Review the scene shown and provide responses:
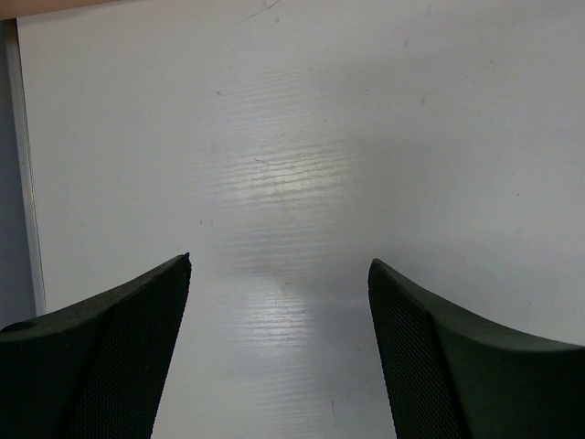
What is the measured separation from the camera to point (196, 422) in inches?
10.07

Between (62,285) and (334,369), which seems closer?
(334,369)

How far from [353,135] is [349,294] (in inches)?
4.27

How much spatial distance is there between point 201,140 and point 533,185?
22.6 cm

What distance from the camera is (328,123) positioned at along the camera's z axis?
0.25 metres

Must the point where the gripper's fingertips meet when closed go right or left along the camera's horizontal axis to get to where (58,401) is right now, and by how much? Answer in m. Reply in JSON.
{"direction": "left", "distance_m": 0.039}

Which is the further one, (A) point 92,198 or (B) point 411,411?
(A) point 92,198

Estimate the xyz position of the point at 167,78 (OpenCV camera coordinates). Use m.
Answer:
(-0.090, -0.105, 0.259)

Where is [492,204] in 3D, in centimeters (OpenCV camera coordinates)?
(13.2, -1.1, 23.3)

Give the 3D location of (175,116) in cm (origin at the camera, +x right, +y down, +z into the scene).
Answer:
(-8.4, -7.6, 25.8)

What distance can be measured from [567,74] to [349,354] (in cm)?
23.2

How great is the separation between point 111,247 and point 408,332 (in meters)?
0.23

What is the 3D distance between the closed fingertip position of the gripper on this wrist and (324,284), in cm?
10.4

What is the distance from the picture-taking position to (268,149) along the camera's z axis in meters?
0.25

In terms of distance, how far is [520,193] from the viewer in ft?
0.76

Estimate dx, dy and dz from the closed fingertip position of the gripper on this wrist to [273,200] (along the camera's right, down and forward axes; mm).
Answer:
(-6, -32, 101)

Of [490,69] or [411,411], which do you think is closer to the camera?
[411,411]

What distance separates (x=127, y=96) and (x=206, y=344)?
0.19 metres

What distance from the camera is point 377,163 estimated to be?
0.24 m

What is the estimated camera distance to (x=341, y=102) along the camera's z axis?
245mm

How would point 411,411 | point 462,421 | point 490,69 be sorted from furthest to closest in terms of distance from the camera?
point 490,69 > point 411,411 > point 462,421

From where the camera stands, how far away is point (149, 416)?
11.0 centimetres

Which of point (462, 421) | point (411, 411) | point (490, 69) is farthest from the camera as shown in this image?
point (490, 69)

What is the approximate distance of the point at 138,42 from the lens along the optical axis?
26.1 cm

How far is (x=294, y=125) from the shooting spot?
9.78 inches

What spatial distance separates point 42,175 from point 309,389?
254 millimetres

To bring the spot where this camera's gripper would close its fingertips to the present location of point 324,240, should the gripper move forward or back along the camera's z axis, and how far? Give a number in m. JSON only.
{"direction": "forward", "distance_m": 0.097}
